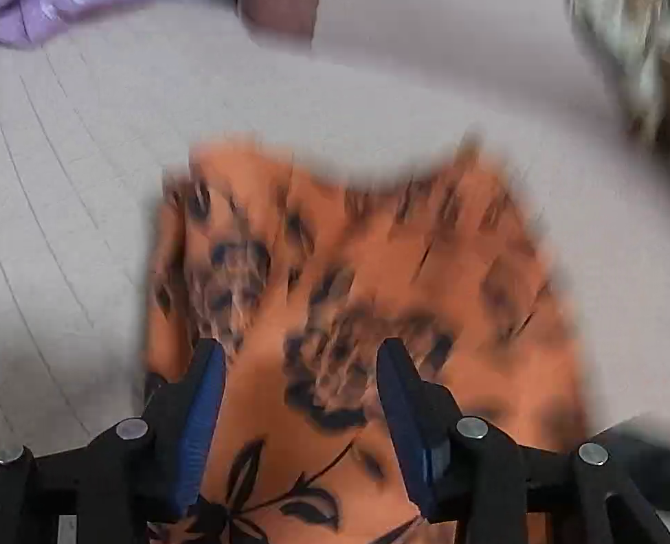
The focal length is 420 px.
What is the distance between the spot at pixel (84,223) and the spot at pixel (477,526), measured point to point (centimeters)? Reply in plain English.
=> About 26.2 cm.
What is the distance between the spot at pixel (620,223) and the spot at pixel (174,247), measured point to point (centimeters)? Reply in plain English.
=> About 52.1 cm.
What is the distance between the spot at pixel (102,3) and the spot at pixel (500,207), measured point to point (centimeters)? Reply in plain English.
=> About 48.7 cm.
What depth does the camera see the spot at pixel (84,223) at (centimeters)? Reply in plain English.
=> I'd say 23.2 cm.
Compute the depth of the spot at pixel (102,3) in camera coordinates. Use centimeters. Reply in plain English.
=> 37.1 cm from the camera.
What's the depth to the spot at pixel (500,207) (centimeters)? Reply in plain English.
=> Roughly 29.0 cm.
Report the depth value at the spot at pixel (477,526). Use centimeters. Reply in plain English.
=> I'd say 5.5 cm.
